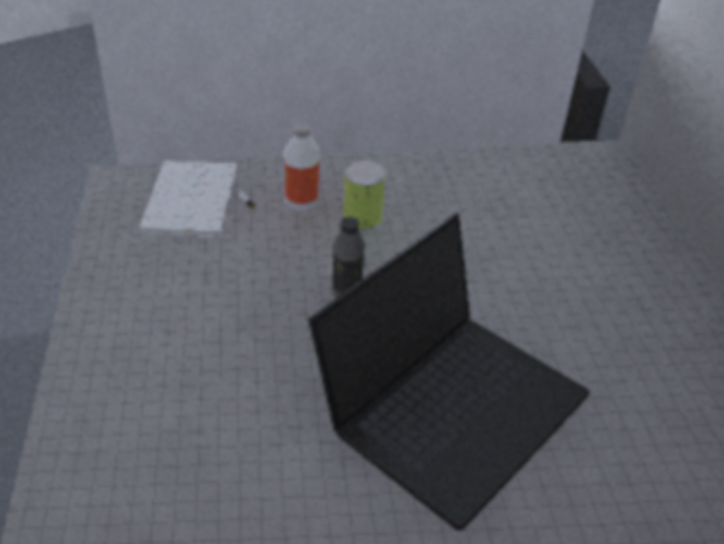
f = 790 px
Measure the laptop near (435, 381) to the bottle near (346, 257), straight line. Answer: 24 cm
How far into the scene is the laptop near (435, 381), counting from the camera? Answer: 122 cm
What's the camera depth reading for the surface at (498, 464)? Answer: 112 cm
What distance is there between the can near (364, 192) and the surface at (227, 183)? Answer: 31 cm
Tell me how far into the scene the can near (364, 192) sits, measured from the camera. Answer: 144 cm
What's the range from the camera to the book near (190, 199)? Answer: 153 cm
